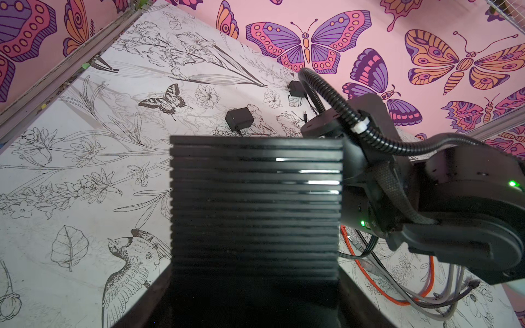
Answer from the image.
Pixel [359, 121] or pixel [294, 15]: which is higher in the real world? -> pixel [359, 121]
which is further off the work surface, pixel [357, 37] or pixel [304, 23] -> pixel [357, 37]
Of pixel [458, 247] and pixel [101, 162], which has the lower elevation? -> pixel [101, 162]
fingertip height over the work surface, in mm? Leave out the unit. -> 200
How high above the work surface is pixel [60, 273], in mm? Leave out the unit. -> 0
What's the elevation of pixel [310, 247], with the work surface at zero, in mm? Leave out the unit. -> 238
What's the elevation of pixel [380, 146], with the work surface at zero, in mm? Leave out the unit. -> 230
